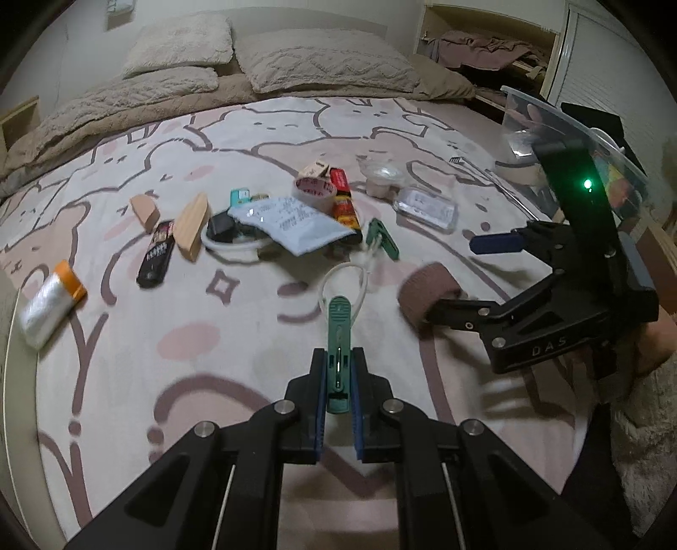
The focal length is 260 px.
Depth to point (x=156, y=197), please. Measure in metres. 0.260
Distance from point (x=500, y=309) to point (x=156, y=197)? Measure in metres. 0.373
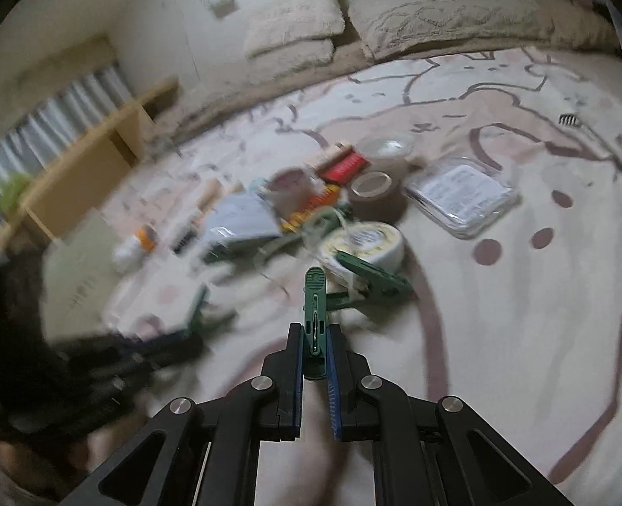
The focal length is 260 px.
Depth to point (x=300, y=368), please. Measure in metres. 0.085
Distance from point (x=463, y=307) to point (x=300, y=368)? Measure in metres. 0.091
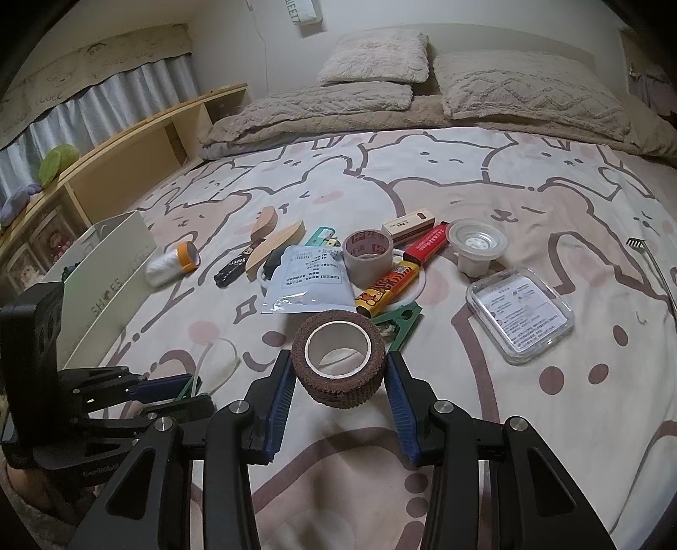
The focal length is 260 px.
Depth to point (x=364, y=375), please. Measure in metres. 0.101
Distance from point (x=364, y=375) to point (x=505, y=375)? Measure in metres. 0.102
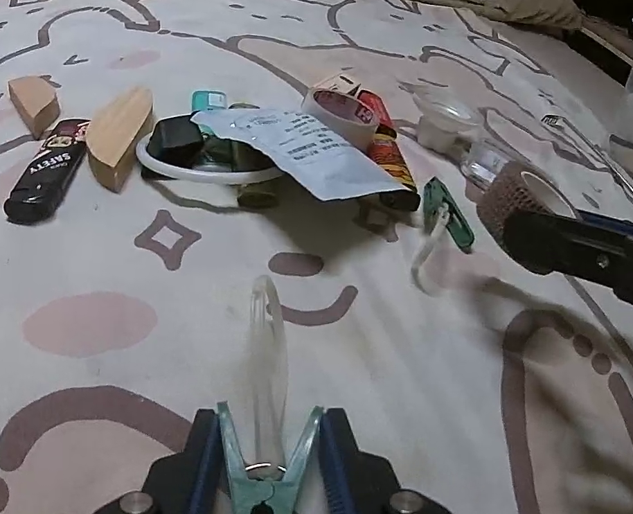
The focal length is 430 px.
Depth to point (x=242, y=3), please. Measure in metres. 0.473
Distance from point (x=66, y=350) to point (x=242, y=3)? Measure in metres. 0.501
